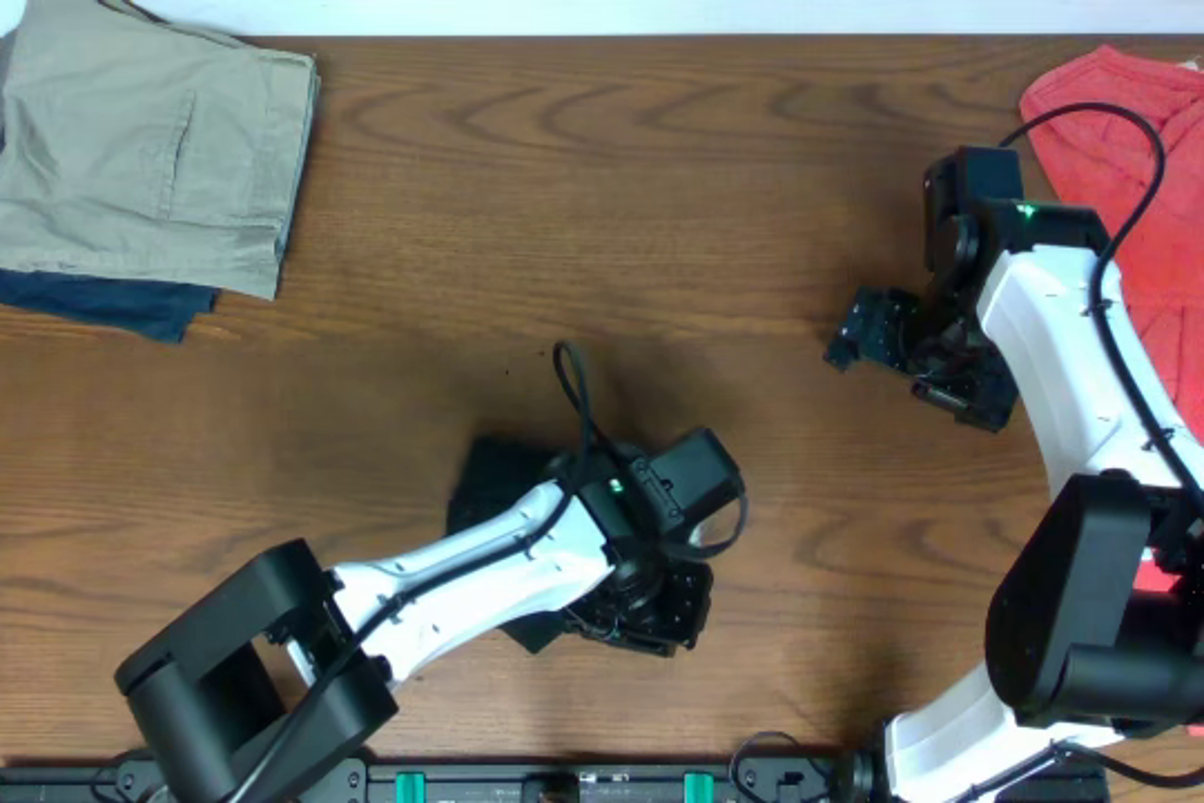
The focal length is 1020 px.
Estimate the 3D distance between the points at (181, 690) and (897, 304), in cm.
59.0
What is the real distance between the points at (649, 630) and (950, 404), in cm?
28.2
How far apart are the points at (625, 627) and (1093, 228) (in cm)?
39.2
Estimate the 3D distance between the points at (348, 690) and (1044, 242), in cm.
45.5
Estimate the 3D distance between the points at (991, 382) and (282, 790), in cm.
58.7
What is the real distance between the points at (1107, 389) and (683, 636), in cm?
32.2
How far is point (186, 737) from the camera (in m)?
0.454
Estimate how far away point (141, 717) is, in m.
0.468
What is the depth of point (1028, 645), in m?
0.474
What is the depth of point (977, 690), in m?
0.569
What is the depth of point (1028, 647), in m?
0.474
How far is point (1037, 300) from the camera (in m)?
0.549
